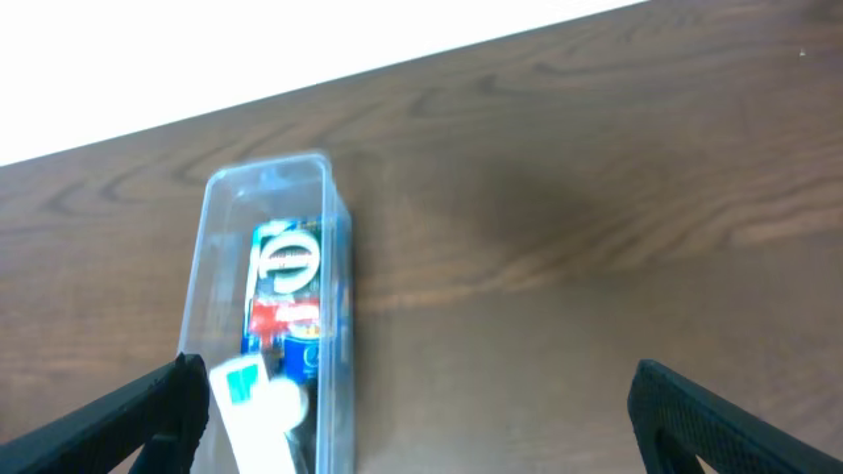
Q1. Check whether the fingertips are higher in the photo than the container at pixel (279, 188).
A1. No.

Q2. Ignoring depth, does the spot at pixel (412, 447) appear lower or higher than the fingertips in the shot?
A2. Lower.

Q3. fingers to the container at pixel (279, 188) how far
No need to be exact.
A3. 39 cm.

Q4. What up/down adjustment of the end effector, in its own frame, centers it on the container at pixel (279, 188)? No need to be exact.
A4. Down by 7 cm.

